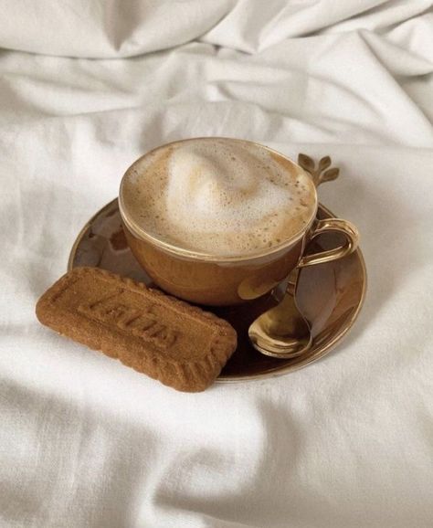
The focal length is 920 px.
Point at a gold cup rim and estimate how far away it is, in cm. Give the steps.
Location: (205, 255)
Edge pixels: (119, 209), (312, 218)
Size in pixels = sqrt((312 - 119)^2 + (218 - 209)^2) = 193 px
True size ≈ 8.5 cm
Depth = focal length * true size / size in pixels = 920 * 8.5 / 193 = 40.5 cm
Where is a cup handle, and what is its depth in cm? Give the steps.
Location: (335, 251)
Edge pixels: (298, 266), (353, 226)
Size in pixels = sqrt((353 - 298)^2 + (266 - 226)^2) = 68 px
True size ≈ 3.2 cm
Depth = focal length * true size / size in pixels = 920 * 3.2 / 68 = 43.3 cm
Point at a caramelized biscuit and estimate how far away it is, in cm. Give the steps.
Location: (140, 326)
Edge pixels: (47, 291), (226, 361)
Size in pixels = sqrt((226 - 47)^2 + (361 - 291)^2) = 192 px
True size ≈ 8.4 cm
Depth = focal length * true size / size in pixels = 920 * 8.4 / 192 = 40.2 cm
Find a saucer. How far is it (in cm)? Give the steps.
Location: (314, 294)
Edge pixels: (73, 248), (355, 319)
Size in pixels = sqrt((355 - 73)^2 + (319 - 248)^2) = 291 px
True size ≈ 14.2 cm
Depth = focal length * true size / size in pixels = 920 * 14.2 / 291 = 44.9 cm
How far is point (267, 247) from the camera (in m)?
0.412
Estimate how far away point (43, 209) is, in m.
0.503
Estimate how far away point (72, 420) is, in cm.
40.0
